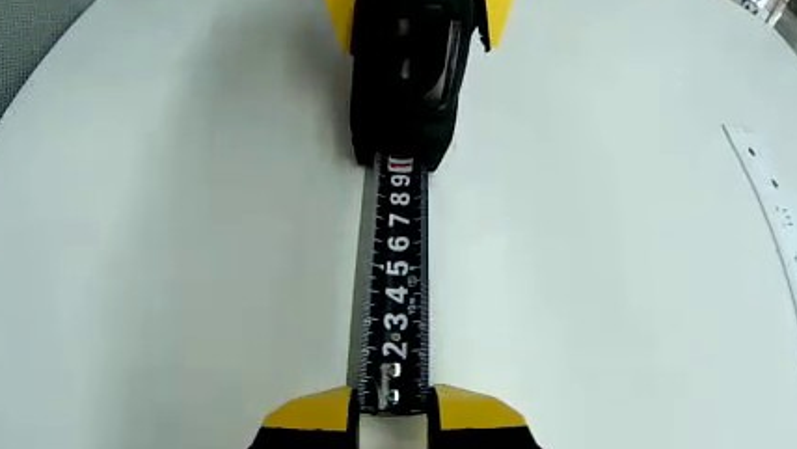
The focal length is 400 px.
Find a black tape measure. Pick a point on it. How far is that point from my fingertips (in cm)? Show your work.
Where the fingertips would meet: pixel (409, 384), depth ≈ 12.5 cm
Black tape measure: pixel (393, 356), depth ≈ 12.0 cm
Ahead = object depth − fingertip depth = 12.0 − 12.5 = -0.5 cm
Right of the fingertips ≈ -0.5 cm
Down from the fingertips ≈ -1.3 cm
Total distance = √(ahead² + right² + down²) = √((-0.5)² + (-0.5)² + (-1.3)²) = 1.5 cm
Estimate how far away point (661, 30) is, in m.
0.312
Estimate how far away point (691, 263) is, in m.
0.166
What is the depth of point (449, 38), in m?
0.129
